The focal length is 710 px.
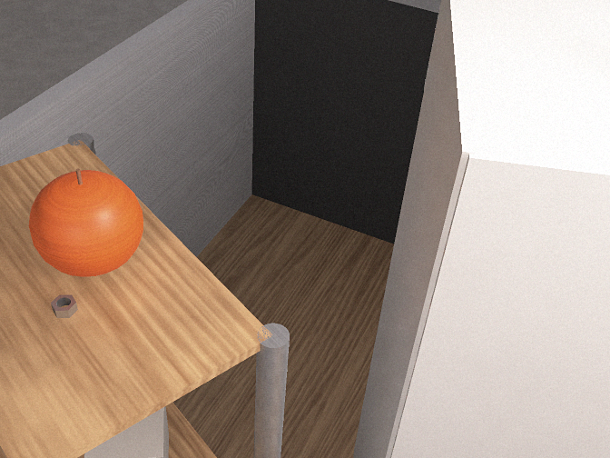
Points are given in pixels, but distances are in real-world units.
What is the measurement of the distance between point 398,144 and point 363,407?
1.394ft

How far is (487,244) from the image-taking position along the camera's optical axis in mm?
351

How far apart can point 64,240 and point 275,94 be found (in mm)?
731

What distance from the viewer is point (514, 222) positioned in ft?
1.114

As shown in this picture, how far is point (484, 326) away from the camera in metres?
0.389

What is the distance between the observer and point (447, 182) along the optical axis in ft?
1.178

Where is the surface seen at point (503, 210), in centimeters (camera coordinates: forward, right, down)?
(33.6, 9.5, -0.9)

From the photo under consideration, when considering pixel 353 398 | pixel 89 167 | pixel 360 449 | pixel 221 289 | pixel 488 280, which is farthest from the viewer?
pixel 353 398

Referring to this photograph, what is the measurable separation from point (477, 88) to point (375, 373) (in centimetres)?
38.6

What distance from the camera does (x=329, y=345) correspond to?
3.311 feet

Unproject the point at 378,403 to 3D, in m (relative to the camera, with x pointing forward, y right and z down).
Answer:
(0.602, 0.063, 0.148)

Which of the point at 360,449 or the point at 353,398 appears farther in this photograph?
the point at 353,398

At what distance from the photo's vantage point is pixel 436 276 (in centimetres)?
37.4

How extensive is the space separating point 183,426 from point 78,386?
0.257m

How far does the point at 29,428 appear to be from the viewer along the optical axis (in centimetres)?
37.1

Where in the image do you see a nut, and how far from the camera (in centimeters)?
[63,302], 43.4 centimeters

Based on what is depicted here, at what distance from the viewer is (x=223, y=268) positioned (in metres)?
1.113

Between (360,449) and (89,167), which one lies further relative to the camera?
(360,449)
